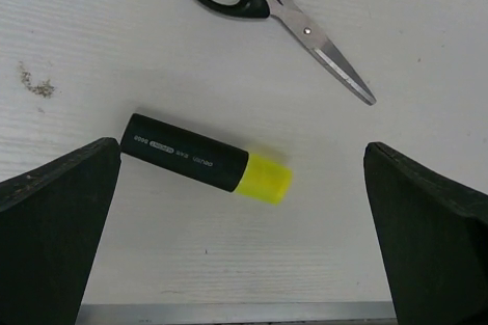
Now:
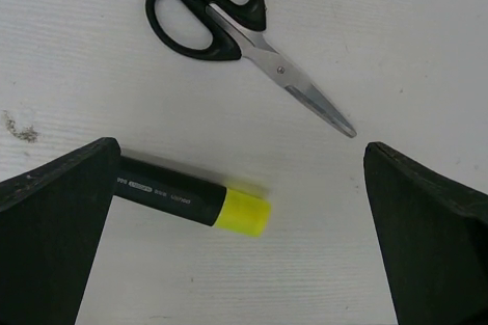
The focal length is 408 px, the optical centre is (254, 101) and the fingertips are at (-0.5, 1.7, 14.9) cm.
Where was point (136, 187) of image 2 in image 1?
[157, 147]
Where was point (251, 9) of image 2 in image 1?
out of view
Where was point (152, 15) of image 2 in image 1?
out of view
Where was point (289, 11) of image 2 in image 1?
out of view
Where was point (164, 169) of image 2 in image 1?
[185, 131]
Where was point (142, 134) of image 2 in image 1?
[164, 89]
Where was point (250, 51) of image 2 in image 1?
[278, 10]
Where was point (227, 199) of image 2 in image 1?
[249, 165]
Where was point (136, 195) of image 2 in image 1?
[156, 157]
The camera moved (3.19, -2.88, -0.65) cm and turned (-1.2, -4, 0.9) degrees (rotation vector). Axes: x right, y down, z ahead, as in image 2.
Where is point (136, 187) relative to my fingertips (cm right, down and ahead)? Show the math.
Same point in image 1: (157, 147)
Lens distortion: small
Corrected for the turn = (157, 147) rotated by (1.2, 4, -0.9) degrees = (187, 139)
Shift in x = 187 − 136 = 51 px
Pixels from centre = 187 − 254 = -67 px
Depth = (focal length × move right − pixels from centre × move ahead) / shift = (408 × 3.19 − (-67) × (-0.65)) / 51 = (1301.52 − 43.55) / 51 = 1257.97 / 51 = 24.7 cm
Right of the camera = (x − centre x) × depth / focal length = (136 − 254) × 24.7 / 408 = -7.1 cm
Down from the camera = (y − centre y) × depth / focal length = (187 − 101) × 24.7 / 408 = 5.2 cm
Offset = (right, down, depth) − fingertips = (-7.1, 5.2, 24.7) − (-0.5, 1.7, 14.9) = (-6.6, 3.5, 9.8) cm
Between the fingers? no
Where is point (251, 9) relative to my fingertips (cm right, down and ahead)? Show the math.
Same point in image 1: out of view, so can't triangulate
Depth ≈ 23.0 cm
Right of the camera = (x − centre x) × depth / focal length = (251 − 254) × 23.0 / 408 = -0.2 cm
Down from the camera = (y − centre y) × depth / focal length = (9 − 101) × 23.0 / 408 = -5.2 cm
Offset = (right, down, depth) − fingertips = (-0.2, -5.2, 23.0) − (-0.5, 1.7, 14.9) = (0.3, -6.9, 8.1) cm
Between the fingers? no
